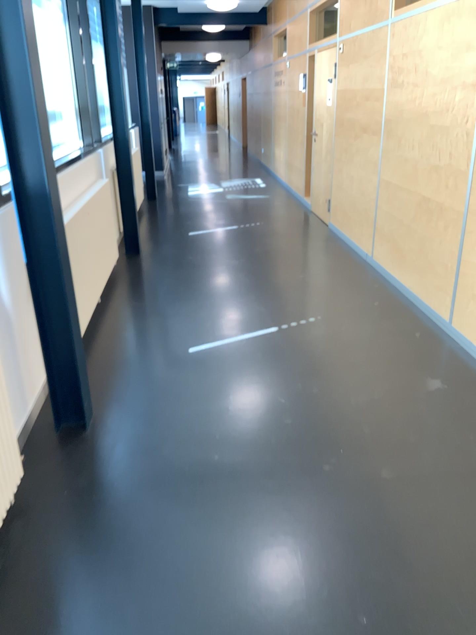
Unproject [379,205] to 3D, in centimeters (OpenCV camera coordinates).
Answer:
(127, -93, 473)

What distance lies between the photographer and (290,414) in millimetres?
2771

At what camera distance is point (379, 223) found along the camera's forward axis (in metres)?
4.77

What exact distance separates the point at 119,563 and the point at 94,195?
10.2ft

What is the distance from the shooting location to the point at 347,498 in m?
2.17

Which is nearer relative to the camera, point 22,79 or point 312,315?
point 22,79

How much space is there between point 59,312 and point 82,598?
119cm

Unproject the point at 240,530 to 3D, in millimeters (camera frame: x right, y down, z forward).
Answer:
(13, 836, 2021)

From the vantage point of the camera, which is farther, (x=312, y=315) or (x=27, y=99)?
(x=312, y=315)

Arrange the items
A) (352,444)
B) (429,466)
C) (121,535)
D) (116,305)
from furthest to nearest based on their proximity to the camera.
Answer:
(116,305) → (352,444) → (429,466) → (121,535)

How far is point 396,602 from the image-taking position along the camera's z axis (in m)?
1.72

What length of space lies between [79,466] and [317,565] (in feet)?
3.75

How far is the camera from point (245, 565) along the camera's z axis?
1868 millimetres

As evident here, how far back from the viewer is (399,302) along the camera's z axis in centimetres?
428

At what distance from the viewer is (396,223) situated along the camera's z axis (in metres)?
4.38

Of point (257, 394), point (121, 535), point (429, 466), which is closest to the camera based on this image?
point (121, 535)

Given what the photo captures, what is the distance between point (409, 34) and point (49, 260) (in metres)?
3.20

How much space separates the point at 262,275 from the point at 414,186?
5.24 feet

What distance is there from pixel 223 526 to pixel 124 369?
144 centimetres

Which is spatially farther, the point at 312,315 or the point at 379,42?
the point at 379,42

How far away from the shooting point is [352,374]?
317 cm

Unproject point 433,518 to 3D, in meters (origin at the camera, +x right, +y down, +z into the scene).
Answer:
(0.77, 0.81, 2.07)

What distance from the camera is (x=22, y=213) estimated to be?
2301mm
